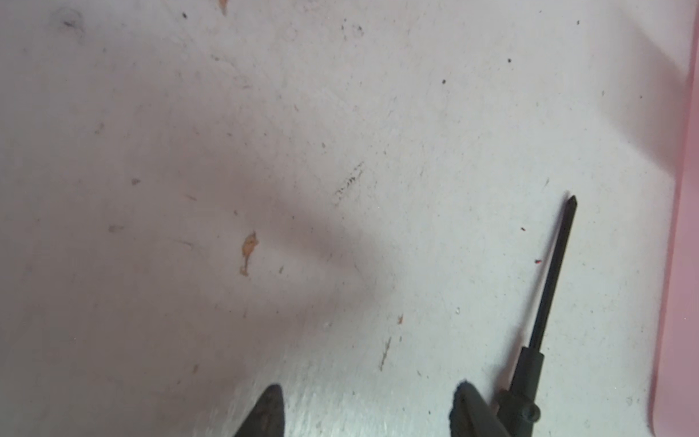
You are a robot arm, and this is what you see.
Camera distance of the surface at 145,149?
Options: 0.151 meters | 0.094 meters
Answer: 0.094 meters
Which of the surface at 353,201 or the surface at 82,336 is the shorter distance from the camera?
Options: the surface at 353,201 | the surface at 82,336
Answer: the surface at 82,336
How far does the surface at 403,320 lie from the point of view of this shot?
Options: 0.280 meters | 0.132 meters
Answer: 0.132 meters
